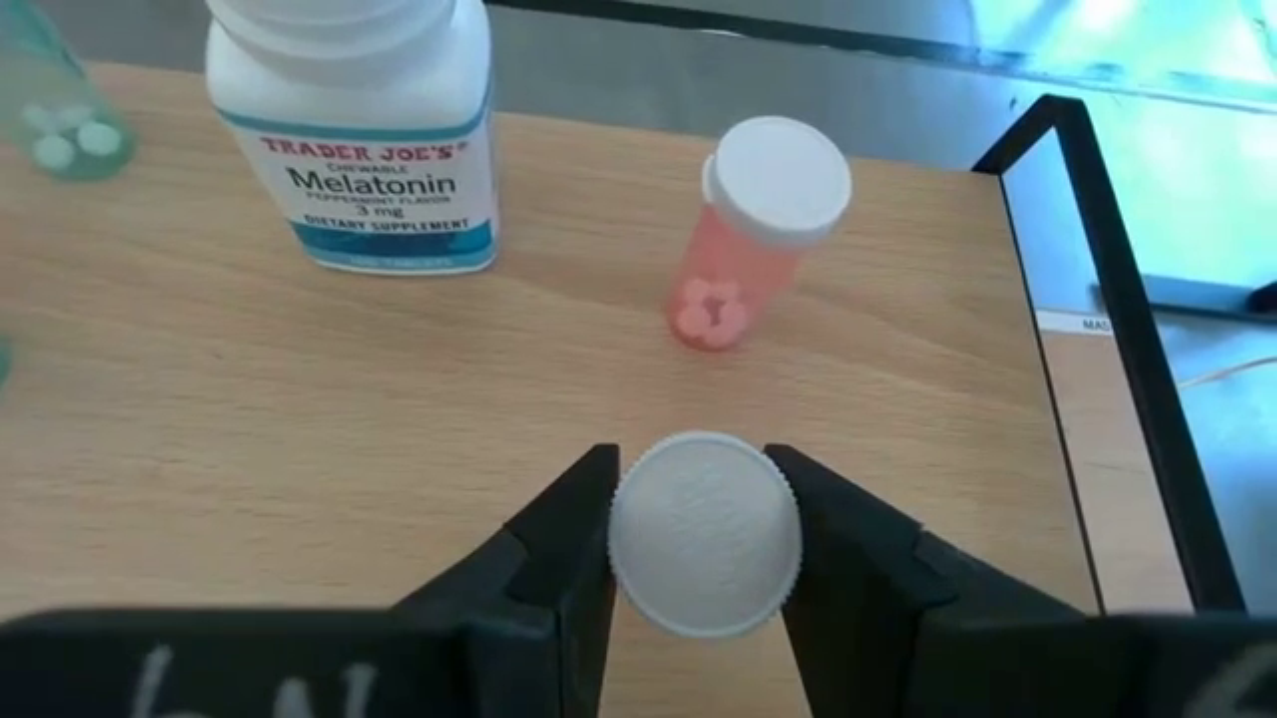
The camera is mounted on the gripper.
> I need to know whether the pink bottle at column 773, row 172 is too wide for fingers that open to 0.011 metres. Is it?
yes
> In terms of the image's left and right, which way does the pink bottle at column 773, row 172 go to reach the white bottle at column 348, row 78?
left
